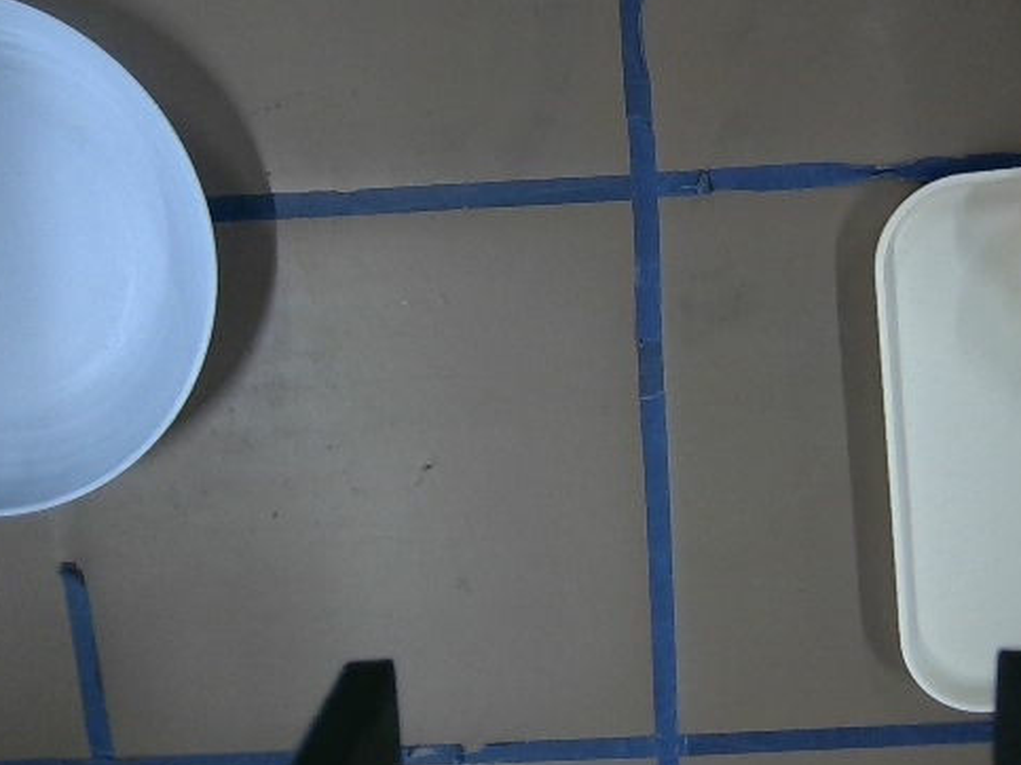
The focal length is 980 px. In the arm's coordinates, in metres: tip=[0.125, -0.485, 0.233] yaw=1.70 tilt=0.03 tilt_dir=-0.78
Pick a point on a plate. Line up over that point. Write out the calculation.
Plate: pixel (75, 231)
Spot straight below the gripper: (662, 400)
Offset right in the image ~ -0.234 m
Offset up in the image ~ 0.071 m
Image right, in the arm's axes = (cos(yaw), sin(yaw)) = (cos(1.70), sin(1.70)) = (-0.129, 0.992)
Image up, in the arm's axes = (-sin(yaw), cos(yaw)) = (-0.992, -0.129)
Move = offset right * image right + offset up * image up = -0.234 * (-0.129, 0.992) + 0.071 * (-0.992, -0.129) = (-0.040, -0.241) m
New position = tip + move = (0.125, -0.485) + (-0.040, -0.241) = (0.085, -0.726) m
Length of the move = sqrt((-0.040)**2 + (-0.241)**2) = 0.244 m
Already lined up (within 0.02 m)? 0.244 >= 0.02, so no
